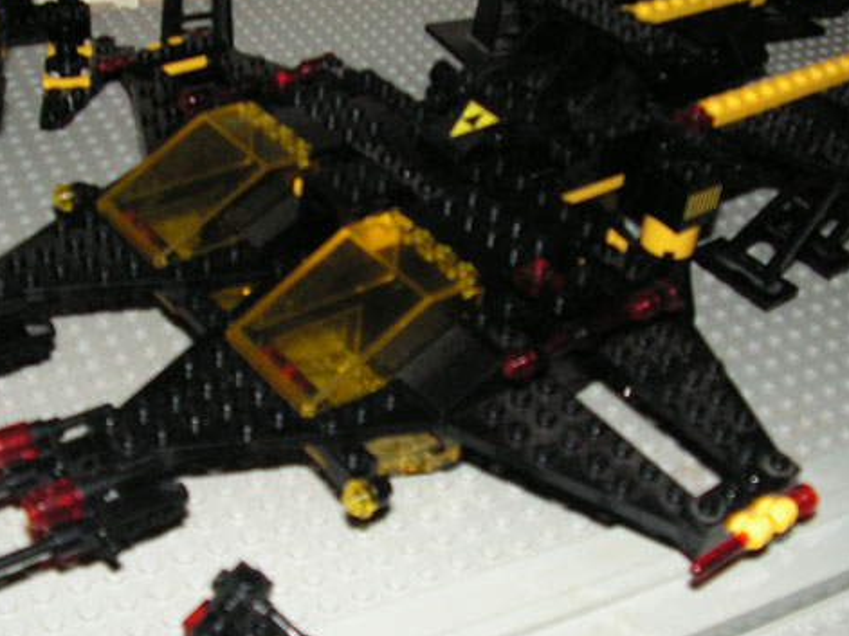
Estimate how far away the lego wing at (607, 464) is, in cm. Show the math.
Endpoints: (552, 368), (695, 558)
Actual size: about 5.4 cm
Size in the image = sqrt((695 - 552)^2 + (558 - 368)^2) = 238 px
Focal length: about 1200 px
Depth = focal length * actual size / size in the image = 1200 * 5.4 / 238 = 27.2 cm
